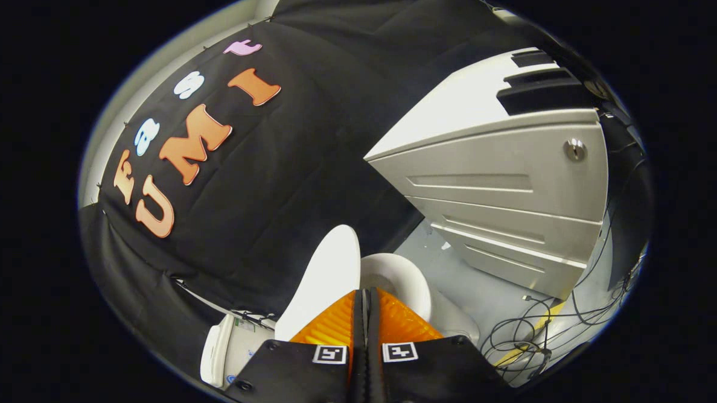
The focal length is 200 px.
depth from camera for pixel (474, 268) -> About 0.629 m from the camera.
In three-dimensional space, how far apart are pixel (285, 297) and pixel (355, 163)? -> Around 1.083 m.
What depth would a depth sensor at the camera report for pixel (285, 297)? -> Estimated at 1.124 m.
What is the depth value of pixel (490, 286)? -> Its depth is about 0.523 m.
From this vantage point, how far off is pixel (471, 216)? -> About 0.332 m from the camera.
If you measured straight from pixel (508, 306) to pixel (474, 268) with a ruler, what would you get? -> It comes to 0.242 m.
Guess how far pixel (306, 157) is from the lens. -> Its depth is about 0.943 m.
